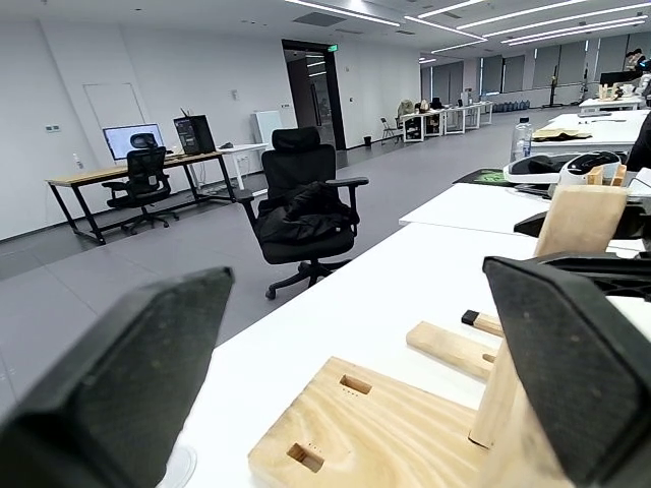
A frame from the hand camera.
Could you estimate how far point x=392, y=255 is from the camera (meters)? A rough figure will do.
0.65 meters

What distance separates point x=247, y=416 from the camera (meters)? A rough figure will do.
0.33 meters

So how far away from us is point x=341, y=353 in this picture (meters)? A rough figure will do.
0.41 meters

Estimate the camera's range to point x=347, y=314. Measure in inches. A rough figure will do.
19 inches

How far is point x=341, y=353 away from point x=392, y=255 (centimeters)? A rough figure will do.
30 centimeters

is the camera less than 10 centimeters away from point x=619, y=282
no

